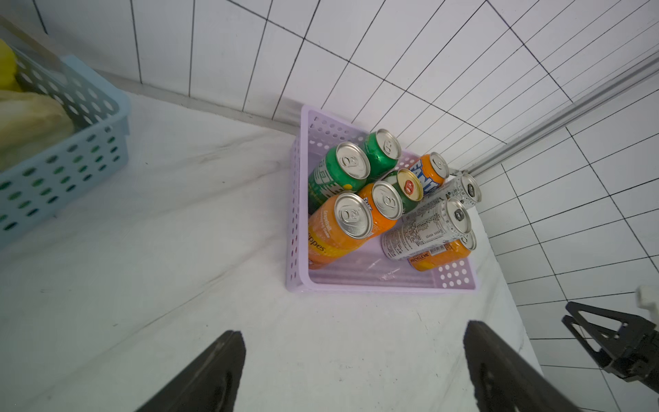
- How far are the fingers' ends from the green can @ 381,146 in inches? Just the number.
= 11.7
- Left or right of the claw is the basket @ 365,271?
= right
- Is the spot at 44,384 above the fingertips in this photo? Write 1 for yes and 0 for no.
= 0
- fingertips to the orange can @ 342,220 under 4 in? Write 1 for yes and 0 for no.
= 0
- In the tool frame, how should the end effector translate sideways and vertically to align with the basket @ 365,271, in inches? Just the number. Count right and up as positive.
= [1.6, -6.9]
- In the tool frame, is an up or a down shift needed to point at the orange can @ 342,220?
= down
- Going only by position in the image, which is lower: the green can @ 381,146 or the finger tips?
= the finger tips
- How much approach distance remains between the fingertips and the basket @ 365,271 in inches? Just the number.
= 9.3
